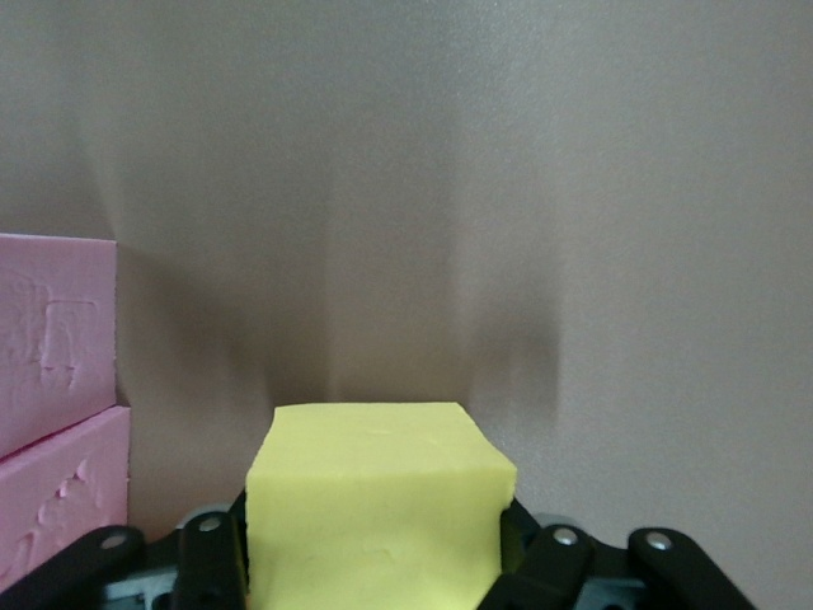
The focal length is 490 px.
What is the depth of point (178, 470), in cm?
18.0
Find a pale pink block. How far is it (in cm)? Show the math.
Position in the image: (57, 280)
Opposite edges: (57, 238), (57, 430)
Apparent size = 430 - 238 = 192 px
True size: about 5.8 cm
Depth = focal length * true size / apparent size = 490 * 5.8 / 192 = 14.8 cm
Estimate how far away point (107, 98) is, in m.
0.166
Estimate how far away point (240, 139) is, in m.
0.166
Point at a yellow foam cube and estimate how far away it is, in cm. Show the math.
Position in the image: (376, 502)
Opposite edges: (247, 506), (506, 506)
Apparent size = 506 - 247 = 259 px
True size: about 6.1 cm
Depth = focal length * true size / apparent size = 490 * 6.1 / 259 = 11.5 cm
